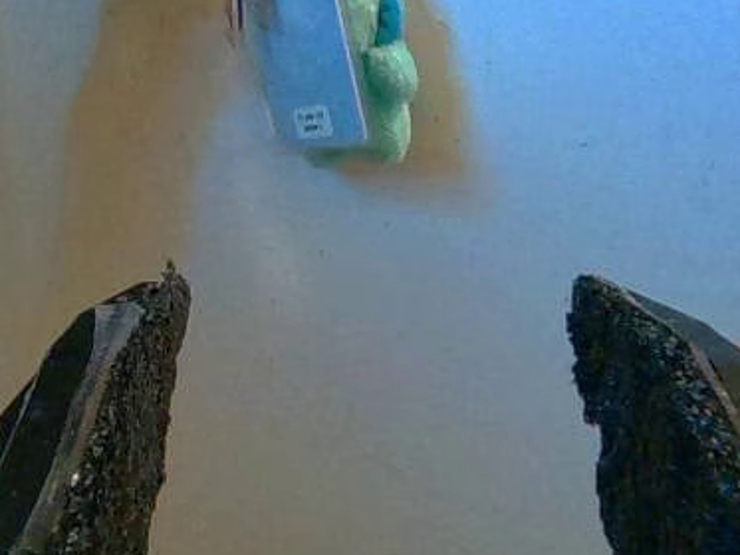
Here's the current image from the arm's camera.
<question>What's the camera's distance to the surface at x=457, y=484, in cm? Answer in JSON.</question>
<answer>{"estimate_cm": 38.2}</answer>
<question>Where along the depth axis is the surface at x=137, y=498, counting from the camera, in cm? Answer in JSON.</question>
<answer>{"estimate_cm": 9.0}</answer>
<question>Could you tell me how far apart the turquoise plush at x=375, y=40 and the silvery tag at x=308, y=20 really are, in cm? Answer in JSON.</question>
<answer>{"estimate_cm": 2.6}</answer>
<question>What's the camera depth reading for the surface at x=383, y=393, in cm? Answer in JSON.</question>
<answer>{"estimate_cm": 38.2}</answer>
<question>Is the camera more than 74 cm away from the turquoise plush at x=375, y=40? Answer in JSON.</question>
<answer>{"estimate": false}</answer>
